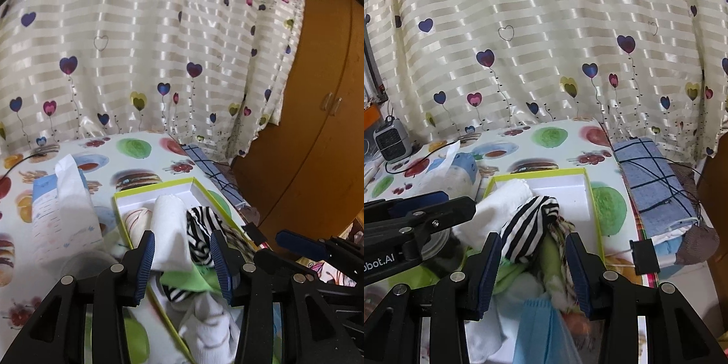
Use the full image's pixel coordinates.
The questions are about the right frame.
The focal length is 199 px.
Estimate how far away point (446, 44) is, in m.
0.472
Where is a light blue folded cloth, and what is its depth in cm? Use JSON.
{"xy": [543, 337], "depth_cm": 11.7}
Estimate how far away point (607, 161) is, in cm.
34.9
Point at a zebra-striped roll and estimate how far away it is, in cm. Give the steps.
Location: (530, 227)
Edge pixels: (513, 217), (542, 240)
Size in the image = √((542 − 513)² + (240 − 217)²) = 37 px
Real size ≈ 3.6 cm
Distance = focal length × real size / size in the image = 199 × 3.6 / 37 = 19.4 cm
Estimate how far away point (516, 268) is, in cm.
17.5
